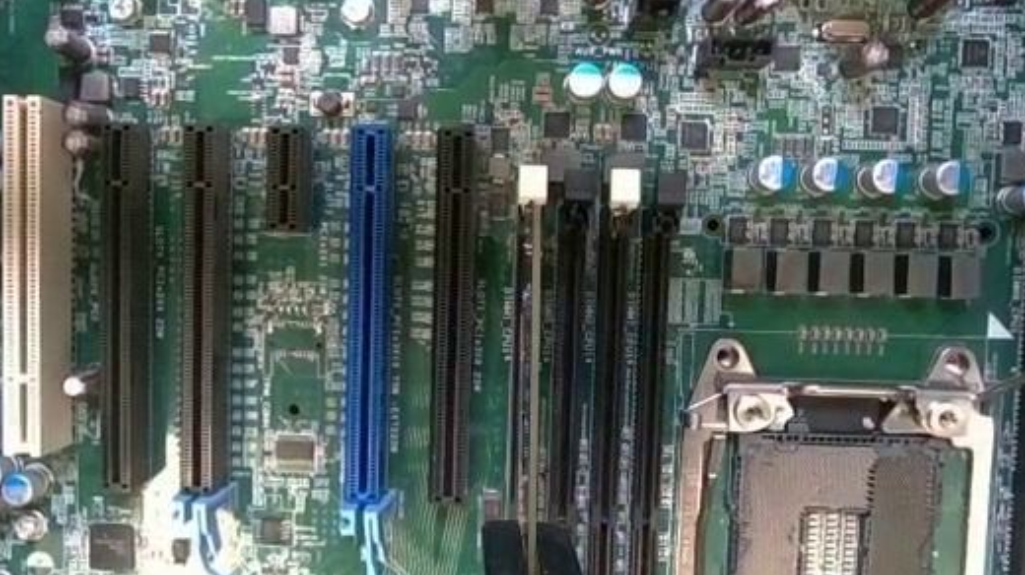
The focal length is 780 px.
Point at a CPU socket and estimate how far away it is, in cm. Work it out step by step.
Location: (836, 516)
Opposite edges: (678, 508), (991, 519)
Size in the image = sqrt((991 - 678)^2 + (519 - 508)^2) = 313 px
Real size: about 7.7 cm
Distance from the camera = focal length * real size / size in the image = 780 * 7.7 / 313 = 19.2 cm
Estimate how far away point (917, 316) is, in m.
0.19
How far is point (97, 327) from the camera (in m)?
0.20
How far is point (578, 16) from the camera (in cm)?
18.8
